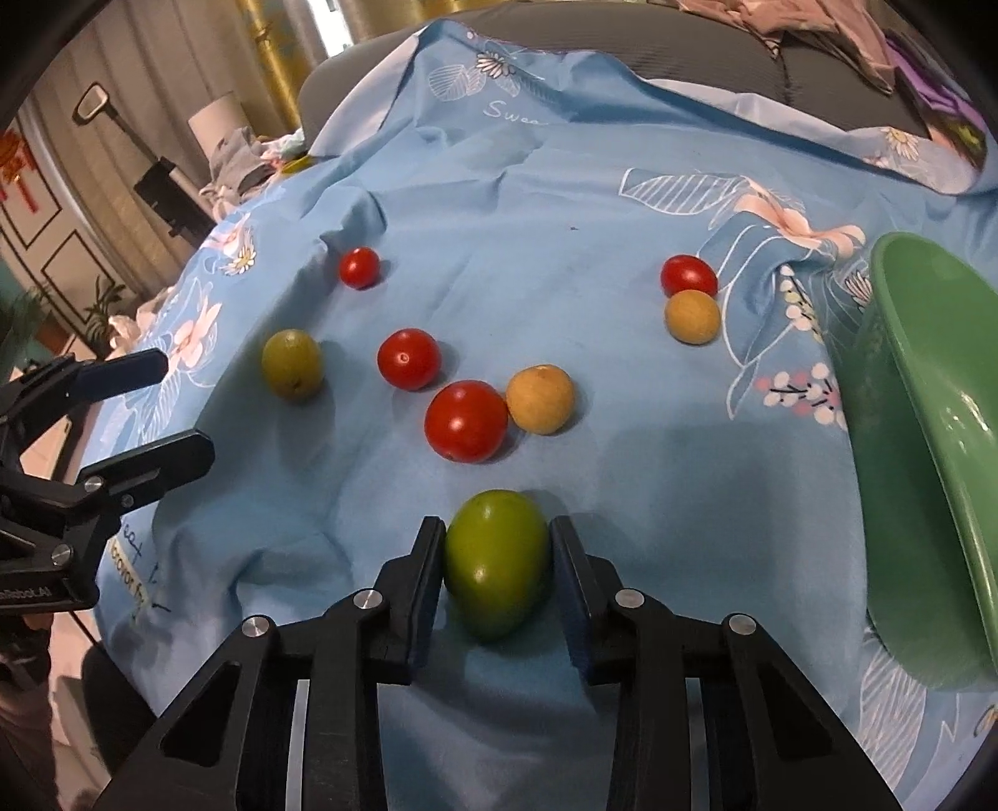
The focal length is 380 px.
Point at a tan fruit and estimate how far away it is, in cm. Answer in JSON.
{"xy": [539, 398], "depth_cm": 13.5}
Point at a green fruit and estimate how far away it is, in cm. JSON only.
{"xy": [497, 570], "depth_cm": 9.6}
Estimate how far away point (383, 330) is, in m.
0.203
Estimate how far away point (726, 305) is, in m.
0.161
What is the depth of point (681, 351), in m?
0.157
